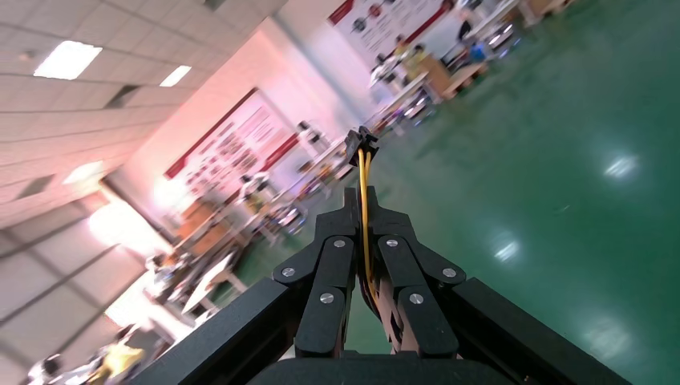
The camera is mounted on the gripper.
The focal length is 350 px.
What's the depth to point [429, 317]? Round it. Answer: 9 centimeters from the camera.
